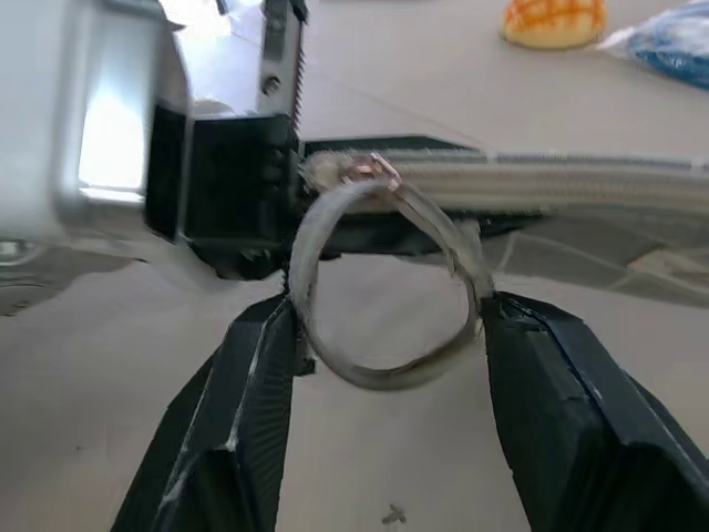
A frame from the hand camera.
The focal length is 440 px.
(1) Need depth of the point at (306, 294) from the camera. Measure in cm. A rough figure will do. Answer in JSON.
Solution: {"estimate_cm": 9}
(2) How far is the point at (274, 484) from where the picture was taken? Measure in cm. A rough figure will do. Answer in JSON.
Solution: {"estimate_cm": 7}
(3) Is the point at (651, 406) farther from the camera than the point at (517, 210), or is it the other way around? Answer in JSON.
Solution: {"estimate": "point at (517, 210)"}
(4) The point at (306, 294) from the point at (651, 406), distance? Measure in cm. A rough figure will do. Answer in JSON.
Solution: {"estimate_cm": 6}
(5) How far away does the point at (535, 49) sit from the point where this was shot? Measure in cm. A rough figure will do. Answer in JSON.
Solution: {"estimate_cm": 45}
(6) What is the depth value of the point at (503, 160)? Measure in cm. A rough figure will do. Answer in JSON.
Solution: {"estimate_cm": 9}
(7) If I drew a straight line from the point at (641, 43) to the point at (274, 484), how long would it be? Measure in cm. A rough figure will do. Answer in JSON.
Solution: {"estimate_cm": 48}
